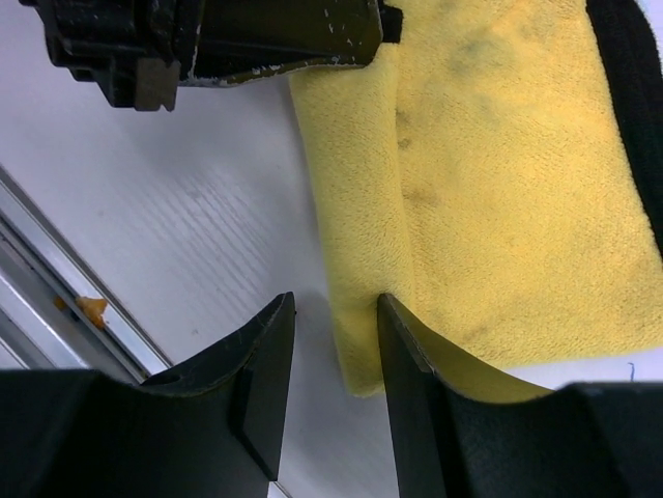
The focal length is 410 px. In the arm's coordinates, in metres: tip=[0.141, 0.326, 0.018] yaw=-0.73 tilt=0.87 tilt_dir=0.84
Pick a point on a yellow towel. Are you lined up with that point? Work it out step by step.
Yellow towel: at (478, 197)
Spot straight below the gripper: (336, 304)
Error right in the image ≈ 0.052 m
Error up in the image ≈ 0.038 m
Image right, in the arm's axes = (cos(yaw), sin(yaw)) = (cos(-0.73), sin(-0.73)) = (0.745, -0.667)
Image up, in the arm's axes = (-sin(yaw), cos(yaw)) = (0.667, 0.745)
Move = error right × image right + error up × image up = 0.052 × (0.745, -0.667) + 0.038 × (0.667, 0.745) = (0.064, -0.006) m
Goal = tip + move = (0.141, 0.326) + (0.064, -0.006) = (0.205, 0.320) m
Length of the move = √(0.064² + (-0.006)²) = 0.064 m
Lined up (within 0.02 m)? 0.064 ≥ 0.02, so no
